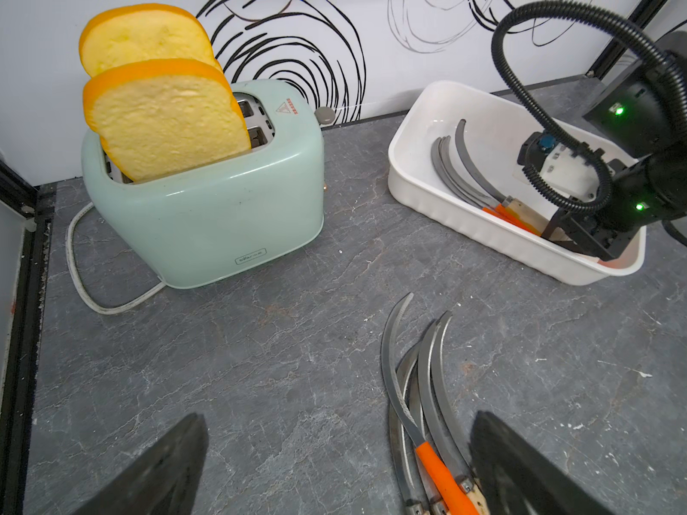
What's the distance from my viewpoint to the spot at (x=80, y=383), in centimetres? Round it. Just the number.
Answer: 31
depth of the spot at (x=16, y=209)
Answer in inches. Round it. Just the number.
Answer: 17
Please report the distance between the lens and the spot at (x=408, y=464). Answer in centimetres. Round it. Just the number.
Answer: 30
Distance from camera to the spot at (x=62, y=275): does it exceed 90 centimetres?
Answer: no
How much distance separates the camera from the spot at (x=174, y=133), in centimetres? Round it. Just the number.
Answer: 23
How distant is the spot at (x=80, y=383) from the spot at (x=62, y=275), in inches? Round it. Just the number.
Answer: 6
